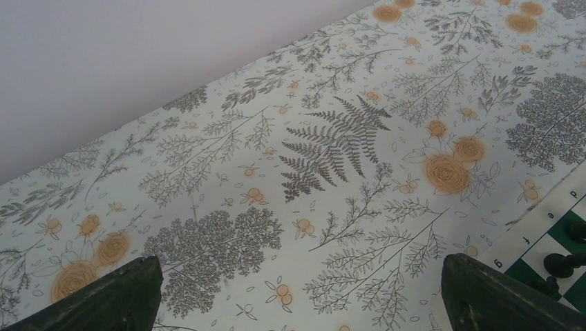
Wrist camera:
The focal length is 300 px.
The depth of the board at pixel column 537, row 237 is 26.2 centimetres.
The black pawn at pixel column 560, row 265 lies ahead of the gripper tips, along the gripper axis, by 11.4 centimetres.
From the hand's current position, the floral cloth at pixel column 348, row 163 is to the right.
Looking down the gripper's axis, the fingertips are behind the floral cloth by 21.1 centimetres.
With respect to the gripper tips, the lateral displacement of the black pawn at pixel column 560, row 265 is 21.3 centimetres to the right.
In this image, the board at pixel column 537, row 237 sits on the gripper's right.
